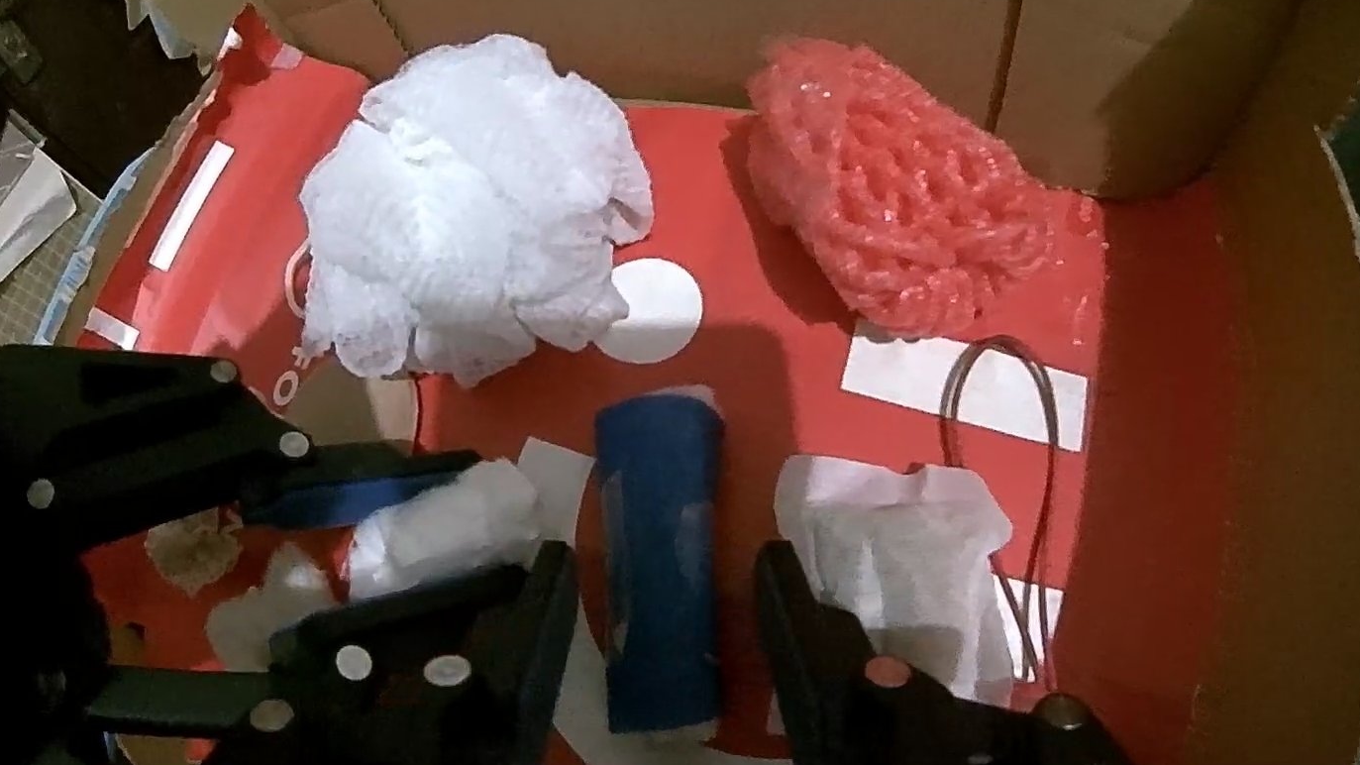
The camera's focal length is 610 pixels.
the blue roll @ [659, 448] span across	0.9 in
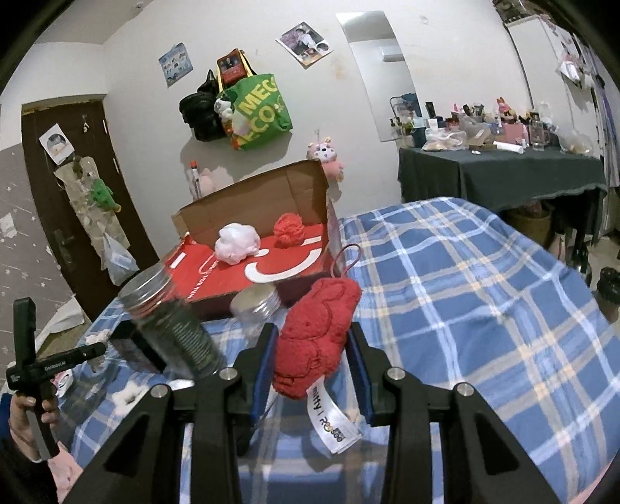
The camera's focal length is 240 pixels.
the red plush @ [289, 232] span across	2.3 in
